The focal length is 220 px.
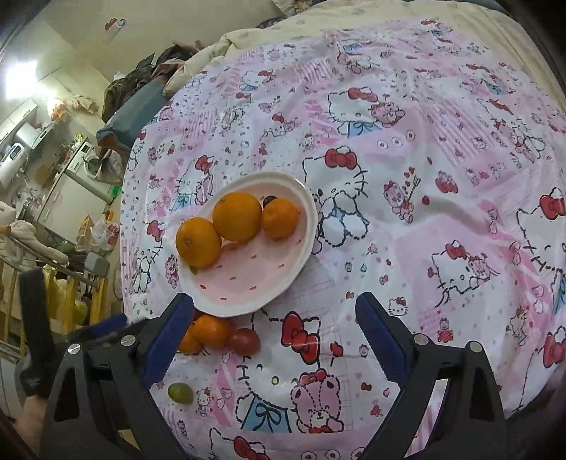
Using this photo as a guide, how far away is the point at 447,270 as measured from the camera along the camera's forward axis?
0.481ft

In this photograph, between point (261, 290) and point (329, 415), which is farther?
point (261, 290)

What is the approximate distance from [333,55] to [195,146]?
385mm

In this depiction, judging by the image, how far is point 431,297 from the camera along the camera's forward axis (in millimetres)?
145

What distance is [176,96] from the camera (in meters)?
0.530

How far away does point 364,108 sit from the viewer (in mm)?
276

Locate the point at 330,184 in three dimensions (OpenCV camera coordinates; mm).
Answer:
(67, -62, 253)

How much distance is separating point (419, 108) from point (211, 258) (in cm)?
34.5

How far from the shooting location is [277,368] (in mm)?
181

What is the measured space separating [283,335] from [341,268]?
3.44 inches

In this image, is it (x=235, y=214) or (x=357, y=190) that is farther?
(x=235, y=214)

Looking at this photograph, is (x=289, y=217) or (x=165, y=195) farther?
(x=165, y=195)

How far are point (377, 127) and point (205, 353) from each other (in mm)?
370

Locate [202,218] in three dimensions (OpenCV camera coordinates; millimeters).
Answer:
(-91, -21, 267)

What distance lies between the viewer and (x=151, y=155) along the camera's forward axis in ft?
1.563

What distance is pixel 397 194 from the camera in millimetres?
212

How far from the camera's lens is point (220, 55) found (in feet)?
2.273
